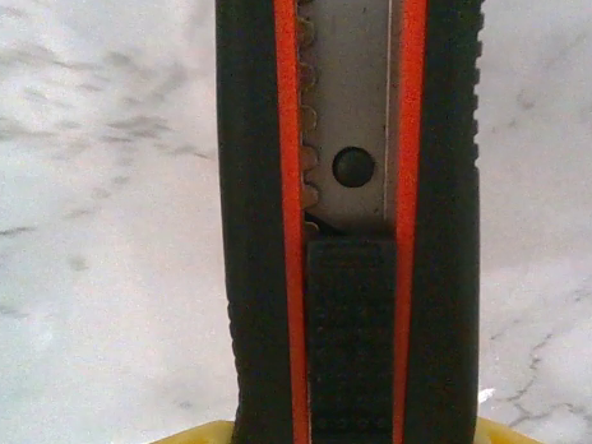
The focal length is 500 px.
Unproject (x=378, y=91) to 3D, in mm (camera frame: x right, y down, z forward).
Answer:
(11, -17, 67)

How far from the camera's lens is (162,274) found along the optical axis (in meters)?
0.130

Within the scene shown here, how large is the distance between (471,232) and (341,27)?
3.1 centimetres

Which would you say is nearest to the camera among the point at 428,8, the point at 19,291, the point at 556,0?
the point at 428,8

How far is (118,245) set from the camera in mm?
129

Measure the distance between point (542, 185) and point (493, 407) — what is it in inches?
2.40

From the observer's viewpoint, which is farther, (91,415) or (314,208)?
(91,415)

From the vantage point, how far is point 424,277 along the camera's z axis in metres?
0.064

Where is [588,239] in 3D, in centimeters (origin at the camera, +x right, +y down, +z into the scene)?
(7.3, 0.4, 12.0)

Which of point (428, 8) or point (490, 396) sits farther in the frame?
point (490, 396)

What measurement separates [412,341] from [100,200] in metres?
0.091

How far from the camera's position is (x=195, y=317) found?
13.1cm

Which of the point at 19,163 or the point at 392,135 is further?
the point at 19,163

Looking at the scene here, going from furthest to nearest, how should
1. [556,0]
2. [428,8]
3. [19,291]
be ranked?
1. [19,291]
2. [556,0]
3. [428,8]

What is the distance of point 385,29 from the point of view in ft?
0.213

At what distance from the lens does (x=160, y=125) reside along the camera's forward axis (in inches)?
4.84

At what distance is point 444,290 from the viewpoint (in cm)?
6.4

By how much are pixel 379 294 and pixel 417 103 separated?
24mm

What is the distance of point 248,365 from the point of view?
0.068 metres

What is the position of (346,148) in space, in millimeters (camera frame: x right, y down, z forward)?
(7, -10, 67)

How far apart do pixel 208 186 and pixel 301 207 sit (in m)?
0.062

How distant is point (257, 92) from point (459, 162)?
27 mm

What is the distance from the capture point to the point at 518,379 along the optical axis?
12.8cm
